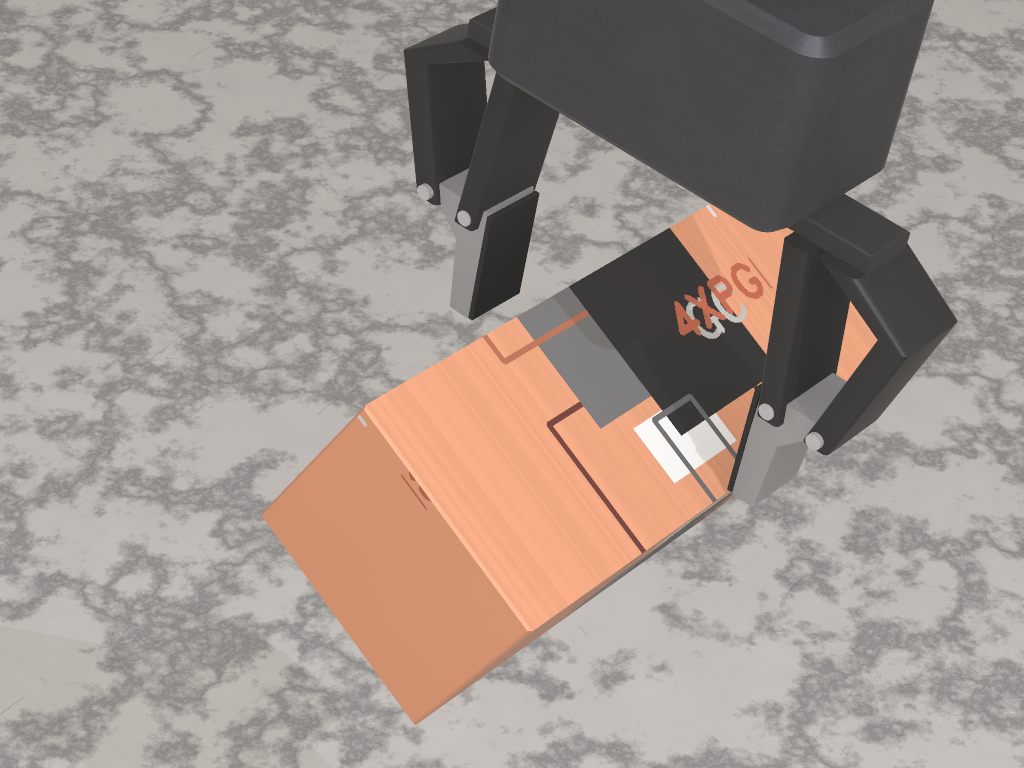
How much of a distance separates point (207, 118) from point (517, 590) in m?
1.739

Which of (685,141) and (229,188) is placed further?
(229,188)

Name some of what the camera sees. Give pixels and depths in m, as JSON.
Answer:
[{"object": "box", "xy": [541, 458], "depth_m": 0.659}]

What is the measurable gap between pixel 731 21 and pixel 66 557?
4.303ft

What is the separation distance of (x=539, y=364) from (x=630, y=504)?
0.143 ft

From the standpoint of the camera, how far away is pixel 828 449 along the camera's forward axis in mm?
651

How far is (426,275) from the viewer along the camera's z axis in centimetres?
214.3

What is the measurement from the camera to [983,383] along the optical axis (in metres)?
2.058

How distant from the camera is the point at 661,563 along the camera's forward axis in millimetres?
1863

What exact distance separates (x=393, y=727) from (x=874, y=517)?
1.384ft

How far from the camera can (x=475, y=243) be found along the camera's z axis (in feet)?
2.325

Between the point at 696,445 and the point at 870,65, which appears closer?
the point at 870,65

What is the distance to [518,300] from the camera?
212.0cm

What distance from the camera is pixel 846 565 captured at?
6.136 feet

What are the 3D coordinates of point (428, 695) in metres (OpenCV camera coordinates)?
(-0.022, 0.081, 0.669)

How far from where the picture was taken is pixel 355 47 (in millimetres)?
2444

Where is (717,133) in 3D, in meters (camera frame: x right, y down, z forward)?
(0.049, -0.059, 0.612)

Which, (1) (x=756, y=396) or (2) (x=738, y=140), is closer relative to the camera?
(2) (x=738, y=140)
